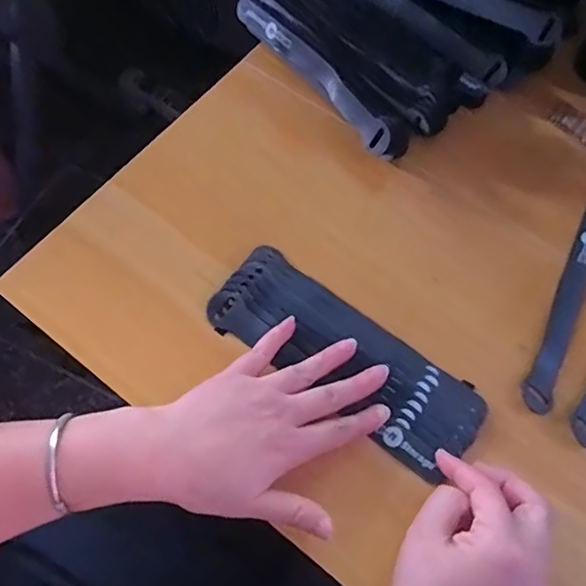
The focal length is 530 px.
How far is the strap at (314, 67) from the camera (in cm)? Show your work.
Endpoints: (241, 0), (390, 146)
Real span ≈ 18.2 cm
Span in pixels = √((390 - 241)² + (146 - 0)²) = 209 px
Distance = focal length × real span / span in pixels = 530 × 18.2 / 209 = 46.2 cm
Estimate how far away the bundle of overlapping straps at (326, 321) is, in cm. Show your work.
Endpoints: (230, 276), (468, 447)
Real span ≈ 21.0 cm
Span in pixels = √((468 - 230)² + (447 - 276)²) = 293 px
Distance = focal length × real span / span in pixels = 530 × 21.0 / 293 = 38.0 cm
